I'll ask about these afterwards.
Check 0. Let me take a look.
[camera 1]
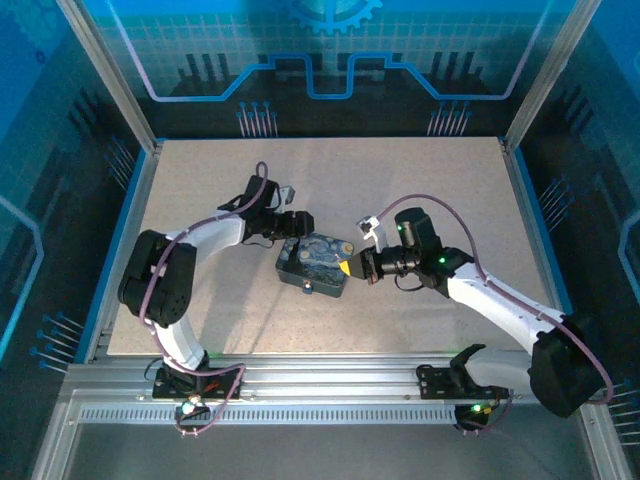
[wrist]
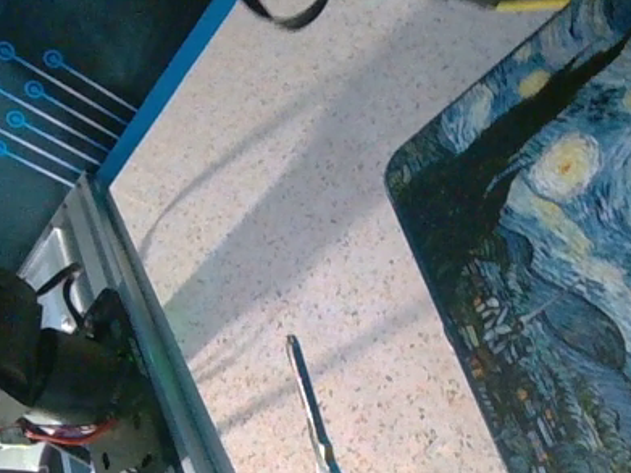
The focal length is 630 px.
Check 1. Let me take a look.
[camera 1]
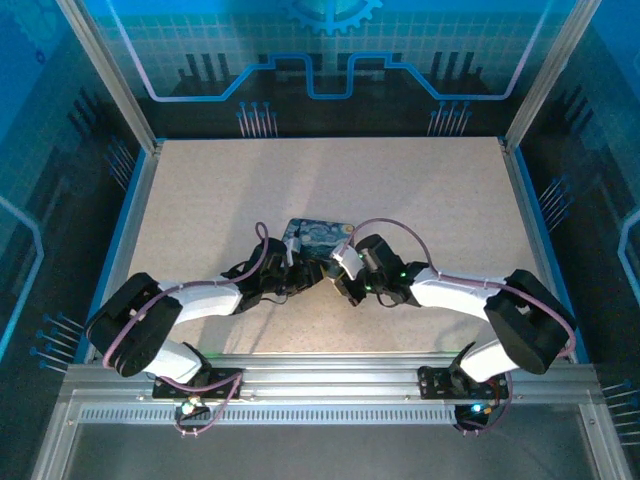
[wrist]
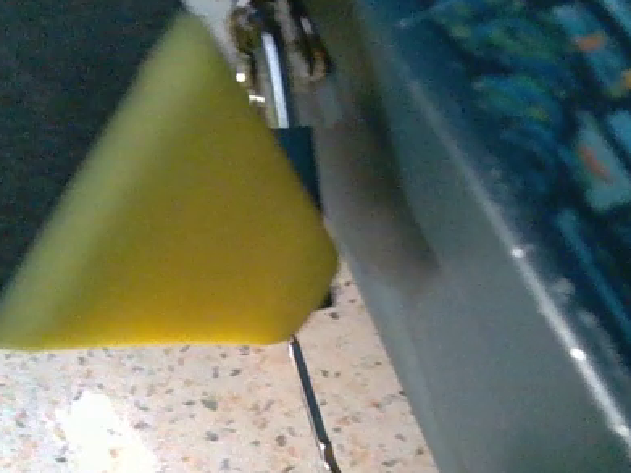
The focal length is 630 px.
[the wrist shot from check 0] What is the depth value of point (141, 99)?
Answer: ~0.716 metres
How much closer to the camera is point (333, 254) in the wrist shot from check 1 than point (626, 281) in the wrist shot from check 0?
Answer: 0.090 metres
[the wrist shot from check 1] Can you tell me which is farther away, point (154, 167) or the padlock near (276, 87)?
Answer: the padlock near (276, 87)
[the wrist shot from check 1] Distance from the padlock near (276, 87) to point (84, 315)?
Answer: ~0.042 metres
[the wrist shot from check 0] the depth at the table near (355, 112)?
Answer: ~0.422 metres
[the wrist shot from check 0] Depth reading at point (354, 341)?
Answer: ~0.339 metres
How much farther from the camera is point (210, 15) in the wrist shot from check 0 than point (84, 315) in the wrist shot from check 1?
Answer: 0.622 metres
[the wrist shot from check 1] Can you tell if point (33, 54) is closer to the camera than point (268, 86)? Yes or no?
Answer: yes
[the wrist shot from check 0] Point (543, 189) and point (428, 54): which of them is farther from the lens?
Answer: point (428, 54)
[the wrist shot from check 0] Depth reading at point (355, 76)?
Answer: ~0.439 metres
